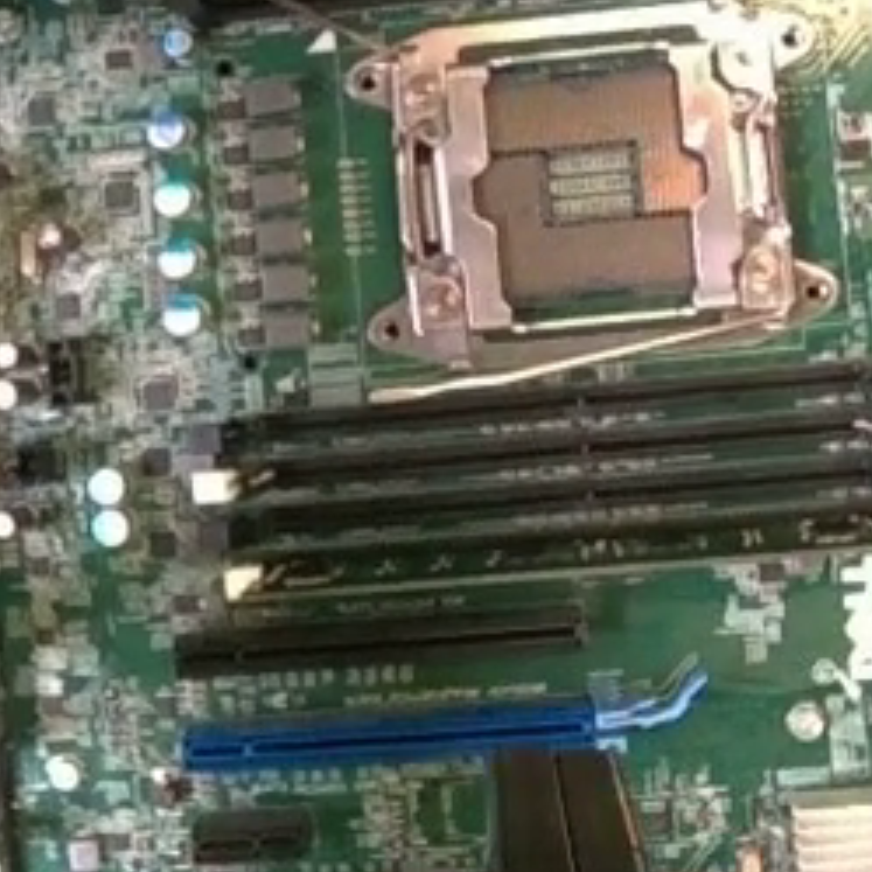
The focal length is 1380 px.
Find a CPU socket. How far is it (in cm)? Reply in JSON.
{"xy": [586, 159], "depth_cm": 30.4}
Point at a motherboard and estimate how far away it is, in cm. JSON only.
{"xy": [516, 250], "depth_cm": 30.3}
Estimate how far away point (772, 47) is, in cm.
30.0
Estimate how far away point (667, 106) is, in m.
0.302
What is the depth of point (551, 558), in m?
0.301
